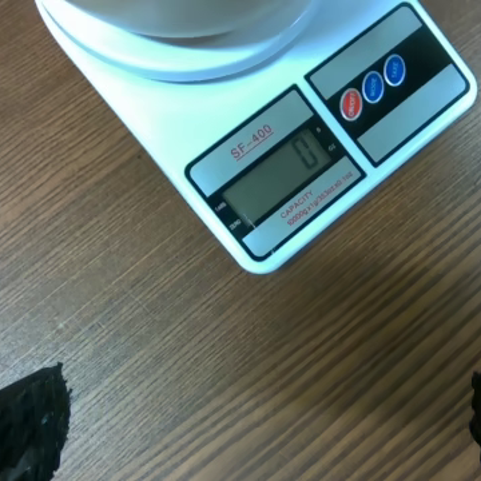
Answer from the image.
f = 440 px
Is the display seen at <298, 159> narrow enough for the fingers, given they open to 3 cm?
(a) No
(b) Yes
Answer: (b) Yes
How should the white scale seen at <281, 111> be displaced, using the camera's left/right, up/down and forward/back directions, so that it sits where the display seen at <298, 159> is?
(a) right: 0.8 cm, then down: 2.3 cm, then forward: 0.1 cm
(b) right: 0.8 cm, then up: 2.3 cm, then forward: 0.1 cm
Answer: (a) right: 0.8 cm, then down: 2.3 cm, then forward: 0.1 cm
